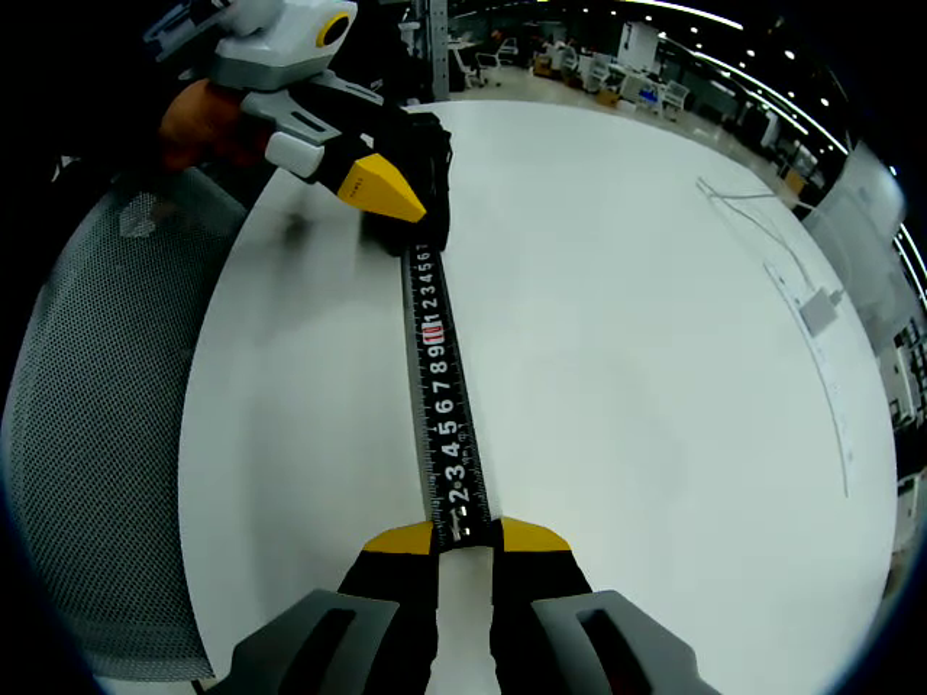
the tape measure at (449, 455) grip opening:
2.3 centimeters
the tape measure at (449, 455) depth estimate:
12.0 centimeters
